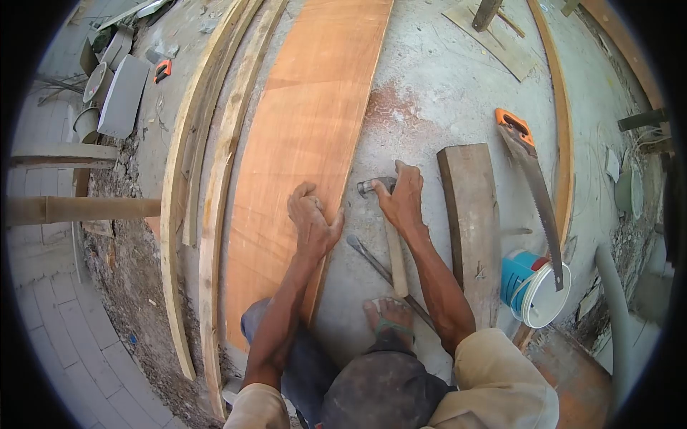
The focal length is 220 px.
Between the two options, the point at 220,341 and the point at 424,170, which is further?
the point at 220,341

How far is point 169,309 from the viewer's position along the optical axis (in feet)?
1.80

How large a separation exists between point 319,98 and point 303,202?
0.851 feet

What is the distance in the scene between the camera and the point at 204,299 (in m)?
0.55

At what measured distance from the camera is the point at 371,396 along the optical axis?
15.9cm

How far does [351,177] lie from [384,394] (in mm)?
475

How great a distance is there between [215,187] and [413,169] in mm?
516

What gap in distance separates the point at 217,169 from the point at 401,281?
0.57 m

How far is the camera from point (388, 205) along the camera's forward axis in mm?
434

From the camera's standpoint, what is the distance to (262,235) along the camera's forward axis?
53.0 cm

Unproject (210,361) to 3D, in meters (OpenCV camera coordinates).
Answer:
(-0.487, 0.537, 0.551)

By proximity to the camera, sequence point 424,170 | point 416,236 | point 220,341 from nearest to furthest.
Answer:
point 416,236 < point 424,170 < point 220,341

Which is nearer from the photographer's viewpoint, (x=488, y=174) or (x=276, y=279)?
(x=488, y=174)

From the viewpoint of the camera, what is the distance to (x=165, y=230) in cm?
51.9

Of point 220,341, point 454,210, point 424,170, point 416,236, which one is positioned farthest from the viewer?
point 220,341

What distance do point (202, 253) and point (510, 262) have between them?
34.55 inches

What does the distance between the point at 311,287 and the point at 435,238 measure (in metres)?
0.34

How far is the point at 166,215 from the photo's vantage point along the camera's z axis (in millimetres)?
516

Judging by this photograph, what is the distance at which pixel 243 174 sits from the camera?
54.1 centimetres

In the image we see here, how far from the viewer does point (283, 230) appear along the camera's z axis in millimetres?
514

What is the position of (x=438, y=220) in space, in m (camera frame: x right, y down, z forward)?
(0.240, 0.018, 0.527)

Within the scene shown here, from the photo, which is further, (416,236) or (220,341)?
(220,341)

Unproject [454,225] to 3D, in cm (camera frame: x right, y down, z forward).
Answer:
(25.8, 2.9, 47.0)
